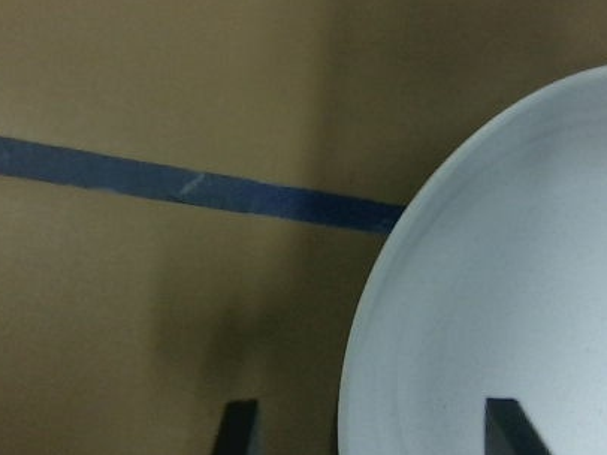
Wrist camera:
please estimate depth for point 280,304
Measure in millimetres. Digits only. 209
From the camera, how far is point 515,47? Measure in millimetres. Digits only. 217
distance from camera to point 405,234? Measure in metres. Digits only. 0.187
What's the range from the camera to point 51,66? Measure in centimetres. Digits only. 18.2
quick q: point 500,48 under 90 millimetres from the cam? Nope.
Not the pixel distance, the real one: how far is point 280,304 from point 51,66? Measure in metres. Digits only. 0.092
